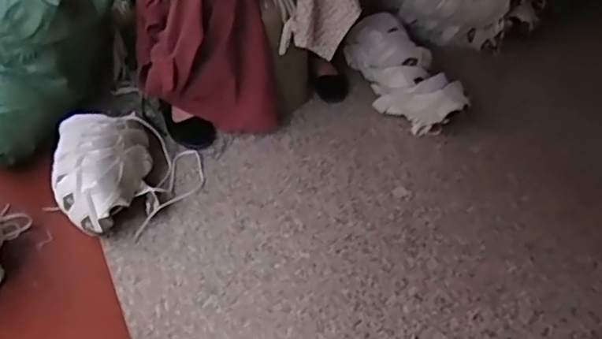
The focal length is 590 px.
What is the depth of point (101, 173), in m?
1.176
